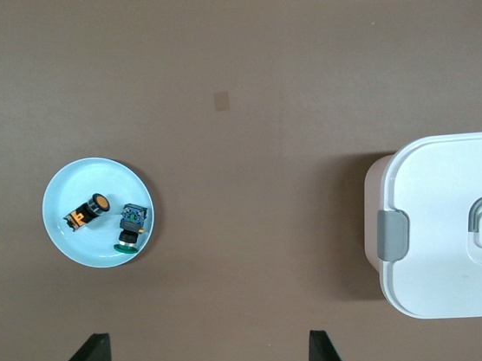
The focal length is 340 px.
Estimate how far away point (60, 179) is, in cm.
55.2
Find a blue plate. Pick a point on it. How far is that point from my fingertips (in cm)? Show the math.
Where the fingertips would meet: pixel (212, 338), depth ≈ 16.4 cm
Blue plate: pixel (85, 177), depth ≈ 55.8 cm
Ahead = object depth − fingertip depth = 55.8 − 16.4 = 39.4 cm
Right of the fingertips ≈ -23.6 cm
Down from the fingertips ≈ -11.8 cm
Total distance = √(ahead² + right² + down²) = √(39.4² + (-23.6)² + (-11.8)²) = 47.4 cm
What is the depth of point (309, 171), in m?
0.556
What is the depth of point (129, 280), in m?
0.588
